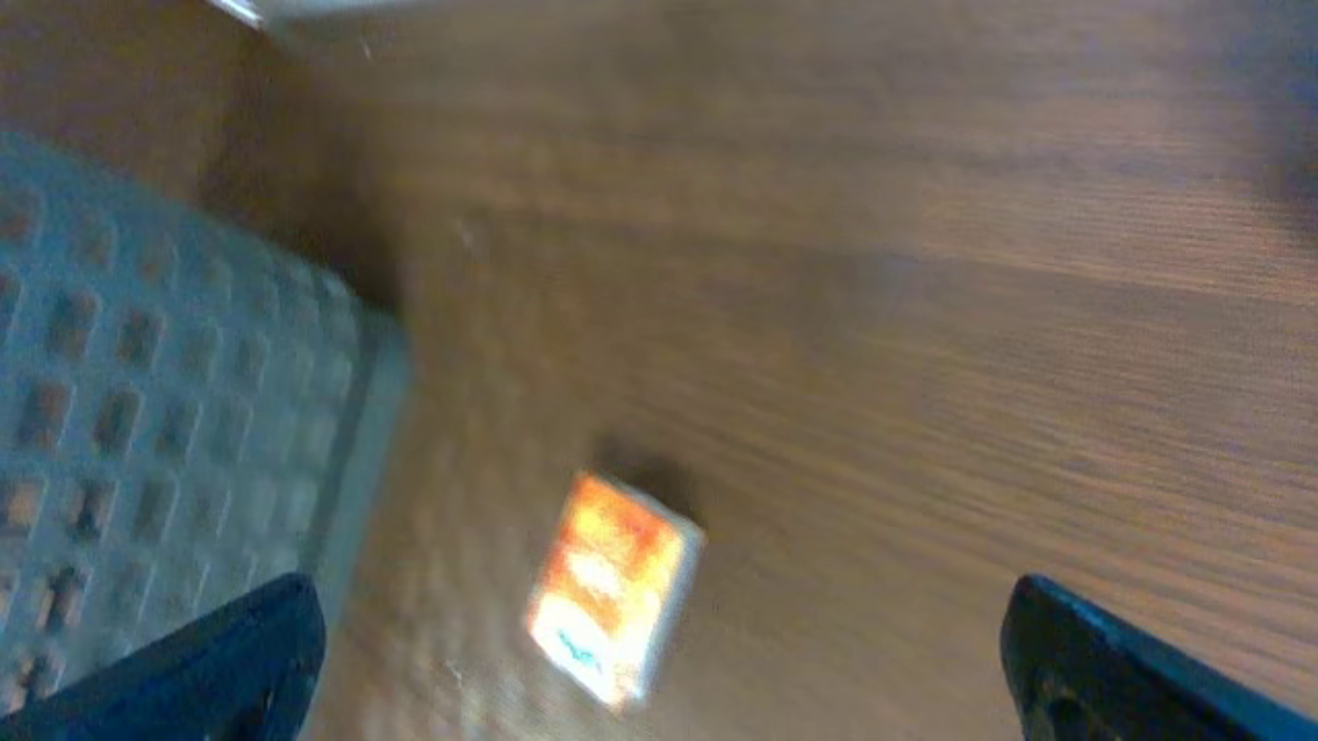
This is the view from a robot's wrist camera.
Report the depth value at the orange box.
approx. 26.2 centimeters
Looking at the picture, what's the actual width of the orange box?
approx. 5.8 centimeters
